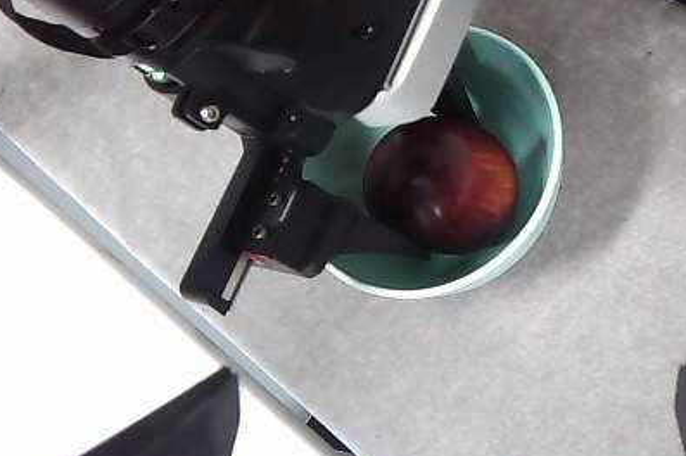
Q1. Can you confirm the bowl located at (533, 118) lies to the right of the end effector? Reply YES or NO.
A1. YES

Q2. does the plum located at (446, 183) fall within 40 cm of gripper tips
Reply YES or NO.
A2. YES

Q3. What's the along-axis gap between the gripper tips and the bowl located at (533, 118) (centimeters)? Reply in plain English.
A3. Ignoring sideways offset, the bowl located at (533, 118) is ahead of the fingertips along the gripper's axis by 22.1 cm.

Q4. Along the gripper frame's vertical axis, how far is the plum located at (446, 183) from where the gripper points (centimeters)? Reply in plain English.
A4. For the arm to point straight at the plum located at (446, 183), its up/down shift in the end effector's frame is 3.3 cm down.

